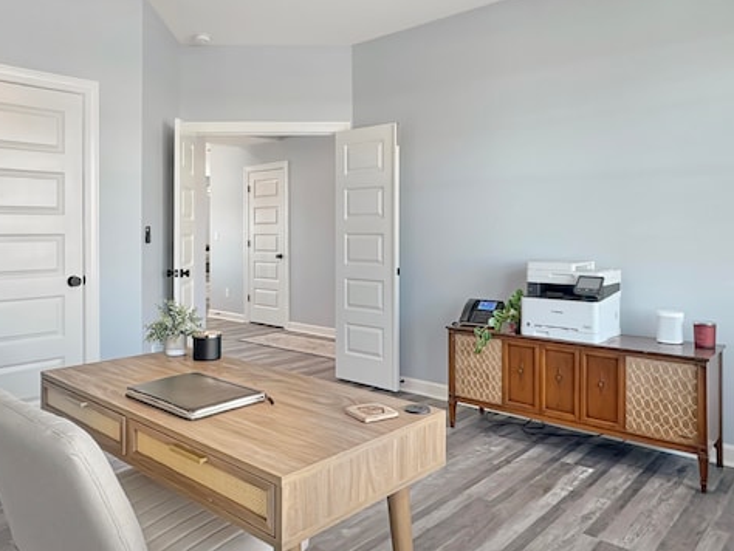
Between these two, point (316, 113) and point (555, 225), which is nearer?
point (555, 225)

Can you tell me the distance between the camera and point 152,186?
13.2 ft

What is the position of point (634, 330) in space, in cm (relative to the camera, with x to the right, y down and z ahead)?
(158, 33, 358)

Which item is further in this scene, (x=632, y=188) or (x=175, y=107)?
(x=175, y=107)

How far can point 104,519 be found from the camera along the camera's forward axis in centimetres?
105

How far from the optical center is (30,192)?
3211mm

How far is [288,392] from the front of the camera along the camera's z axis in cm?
172

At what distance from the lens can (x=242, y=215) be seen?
8.33 m

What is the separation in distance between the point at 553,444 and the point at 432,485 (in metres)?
1.02

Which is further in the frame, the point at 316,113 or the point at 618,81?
the point at 316,113

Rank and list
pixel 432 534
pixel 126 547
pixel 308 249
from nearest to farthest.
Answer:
1. pixel 126 547
2. pixel 432 534
3. pixel 308 249

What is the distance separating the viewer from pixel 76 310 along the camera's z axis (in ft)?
11.4

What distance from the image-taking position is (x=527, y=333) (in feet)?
11.6

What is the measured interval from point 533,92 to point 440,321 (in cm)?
175

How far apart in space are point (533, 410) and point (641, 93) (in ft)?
6.43

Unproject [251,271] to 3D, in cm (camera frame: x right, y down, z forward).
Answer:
(-164, -5, 814)

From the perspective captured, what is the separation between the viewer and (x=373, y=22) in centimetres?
440

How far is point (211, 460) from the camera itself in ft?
4.08

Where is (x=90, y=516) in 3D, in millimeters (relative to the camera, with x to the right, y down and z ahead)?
(-513, 446, 1041)

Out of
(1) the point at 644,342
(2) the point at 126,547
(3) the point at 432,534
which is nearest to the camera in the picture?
(2) the point at 126,547

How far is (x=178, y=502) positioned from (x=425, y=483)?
5.36ft

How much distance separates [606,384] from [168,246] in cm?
312

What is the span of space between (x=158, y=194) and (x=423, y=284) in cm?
212
